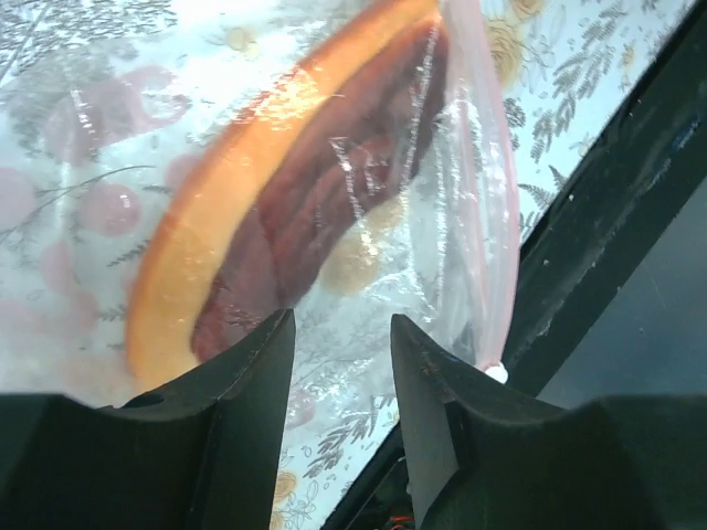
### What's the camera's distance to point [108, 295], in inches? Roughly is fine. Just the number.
9

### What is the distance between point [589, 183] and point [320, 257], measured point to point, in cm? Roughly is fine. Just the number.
21

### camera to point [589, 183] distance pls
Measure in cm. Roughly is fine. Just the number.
32

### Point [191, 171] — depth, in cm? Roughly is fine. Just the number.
21

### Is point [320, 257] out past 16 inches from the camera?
No.

